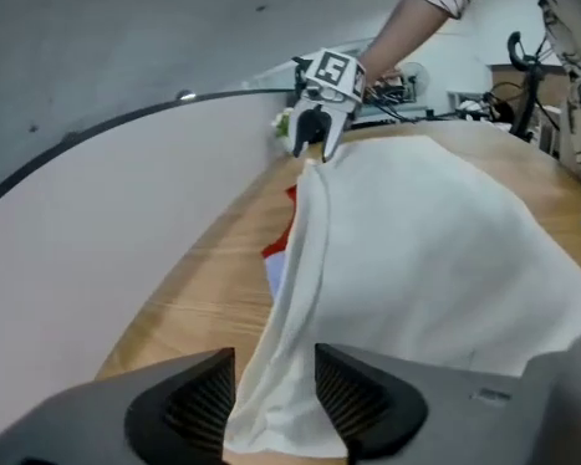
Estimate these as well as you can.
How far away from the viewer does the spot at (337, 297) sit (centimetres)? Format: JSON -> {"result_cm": 14.0}
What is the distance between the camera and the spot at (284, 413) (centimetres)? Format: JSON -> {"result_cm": 8.5}
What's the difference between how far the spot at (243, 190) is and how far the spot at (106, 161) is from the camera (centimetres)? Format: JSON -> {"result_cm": 29.4}
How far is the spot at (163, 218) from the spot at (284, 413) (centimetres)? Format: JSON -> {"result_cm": 30.9}
